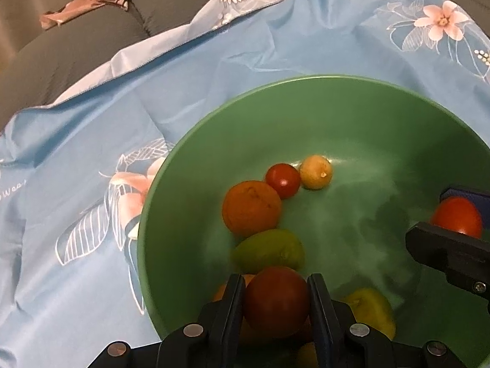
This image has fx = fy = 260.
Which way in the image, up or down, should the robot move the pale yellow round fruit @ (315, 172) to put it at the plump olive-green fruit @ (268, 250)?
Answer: down
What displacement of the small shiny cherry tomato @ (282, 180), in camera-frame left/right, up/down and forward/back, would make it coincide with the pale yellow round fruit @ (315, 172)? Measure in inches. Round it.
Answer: right 1in, up 0in, back 0in
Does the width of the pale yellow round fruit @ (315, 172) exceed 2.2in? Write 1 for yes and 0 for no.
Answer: 0
